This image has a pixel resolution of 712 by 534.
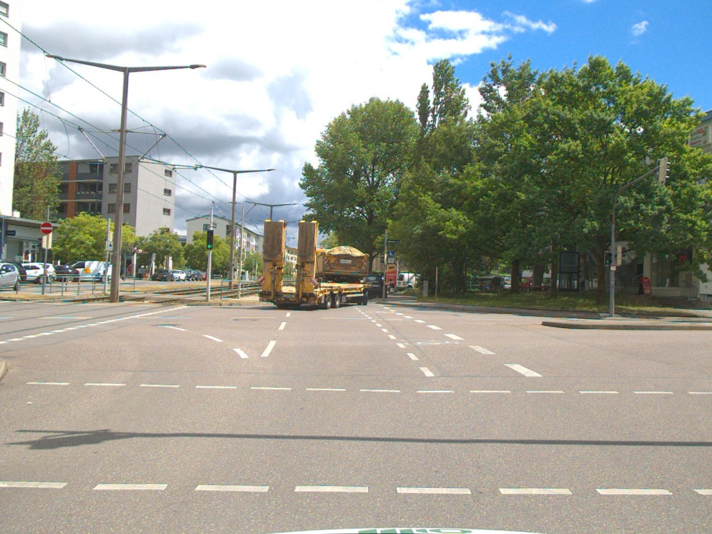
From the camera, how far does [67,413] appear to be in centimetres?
741

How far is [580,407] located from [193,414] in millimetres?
4232

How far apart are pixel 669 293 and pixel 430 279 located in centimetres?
1489

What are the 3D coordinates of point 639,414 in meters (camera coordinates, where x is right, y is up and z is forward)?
(3.03, -1.50, 7.61)

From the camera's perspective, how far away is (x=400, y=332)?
1817cm

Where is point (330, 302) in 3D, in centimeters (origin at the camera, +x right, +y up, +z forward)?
(-112, -149, 3185)

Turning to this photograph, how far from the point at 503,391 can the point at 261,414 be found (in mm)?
3193

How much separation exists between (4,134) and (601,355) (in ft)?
231

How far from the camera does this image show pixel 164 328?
18353mm

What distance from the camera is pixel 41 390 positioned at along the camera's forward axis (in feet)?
28.4

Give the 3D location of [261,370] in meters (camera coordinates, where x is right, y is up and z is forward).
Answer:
(-1.38, -1.45, 10.54)

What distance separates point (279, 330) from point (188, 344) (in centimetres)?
425

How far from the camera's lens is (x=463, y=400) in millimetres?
8307

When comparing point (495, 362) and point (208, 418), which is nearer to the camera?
point (208, 418)

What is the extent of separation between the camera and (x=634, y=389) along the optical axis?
30.4 ft

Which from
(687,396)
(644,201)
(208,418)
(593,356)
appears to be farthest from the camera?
(644,201)

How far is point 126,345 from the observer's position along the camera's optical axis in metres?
14.0

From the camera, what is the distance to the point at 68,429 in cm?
672

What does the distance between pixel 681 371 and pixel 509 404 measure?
425 cm

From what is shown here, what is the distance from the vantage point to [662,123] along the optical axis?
118 ft

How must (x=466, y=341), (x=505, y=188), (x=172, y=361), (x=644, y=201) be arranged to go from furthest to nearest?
(x=505, y=188)
(x=644, y=201)
(x=466, y=341)
(x=172, y=361)

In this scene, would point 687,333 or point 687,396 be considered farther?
point 687,333
